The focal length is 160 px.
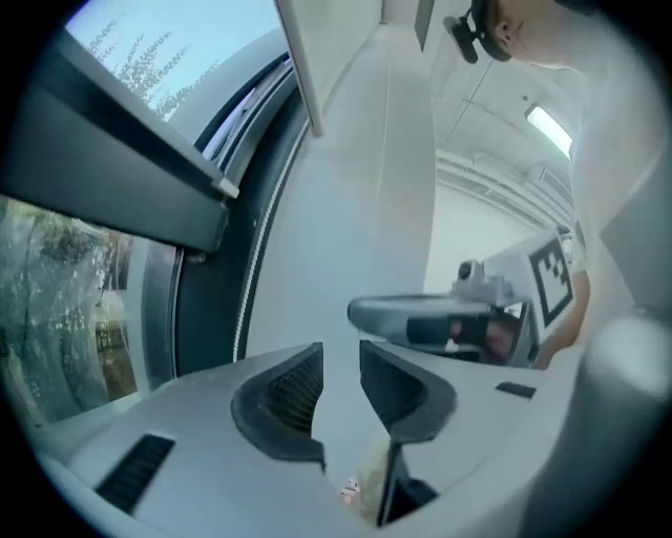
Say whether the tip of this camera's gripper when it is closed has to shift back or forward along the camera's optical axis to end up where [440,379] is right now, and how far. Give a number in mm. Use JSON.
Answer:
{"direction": "back", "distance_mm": 57}

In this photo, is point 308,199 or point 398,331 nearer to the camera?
point 398,331

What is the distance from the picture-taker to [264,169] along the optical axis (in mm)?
193

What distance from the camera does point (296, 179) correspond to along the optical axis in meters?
0.225

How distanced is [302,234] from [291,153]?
0.132 metres

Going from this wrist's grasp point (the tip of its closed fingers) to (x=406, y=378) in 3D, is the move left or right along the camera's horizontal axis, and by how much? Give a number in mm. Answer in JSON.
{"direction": "right", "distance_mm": 25}

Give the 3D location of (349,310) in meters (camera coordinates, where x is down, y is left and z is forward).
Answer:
(0.035, -0.009, 0.127)

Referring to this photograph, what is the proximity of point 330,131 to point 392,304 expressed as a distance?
29.7 cm

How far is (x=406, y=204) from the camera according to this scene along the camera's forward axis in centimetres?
20.4

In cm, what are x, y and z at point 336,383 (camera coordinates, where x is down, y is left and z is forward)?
(16.9, 0.2, 20.2)

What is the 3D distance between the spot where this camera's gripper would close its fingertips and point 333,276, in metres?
0.110

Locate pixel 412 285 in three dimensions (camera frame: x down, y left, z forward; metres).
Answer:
(0.023, -0.097, 0.195)

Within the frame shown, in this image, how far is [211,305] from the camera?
186 mm

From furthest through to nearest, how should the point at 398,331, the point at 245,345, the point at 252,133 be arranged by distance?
1. the point at 245,345
2. the point at 252,133
3. the point at 398,331

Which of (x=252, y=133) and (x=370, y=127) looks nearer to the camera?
(x=252, y=133)

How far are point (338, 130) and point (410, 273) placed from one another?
0.876ft

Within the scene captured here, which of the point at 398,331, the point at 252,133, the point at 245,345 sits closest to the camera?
the point at 398,331

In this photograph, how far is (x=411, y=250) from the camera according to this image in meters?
0.198

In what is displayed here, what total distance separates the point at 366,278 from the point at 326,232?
0.275ft

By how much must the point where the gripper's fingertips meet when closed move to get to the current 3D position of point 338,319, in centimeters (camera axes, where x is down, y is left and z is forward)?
(1.7, 0.7, 9.7)

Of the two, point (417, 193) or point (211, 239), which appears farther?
point (417, 193)

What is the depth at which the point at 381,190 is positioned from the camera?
0.209 m

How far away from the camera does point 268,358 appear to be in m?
0.078

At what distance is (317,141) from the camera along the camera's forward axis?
229 mm

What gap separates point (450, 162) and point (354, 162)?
1.966 m

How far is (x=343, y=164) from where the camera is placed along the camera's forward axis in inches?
8.65

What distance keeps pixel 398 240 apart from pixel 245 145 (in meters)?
0.240
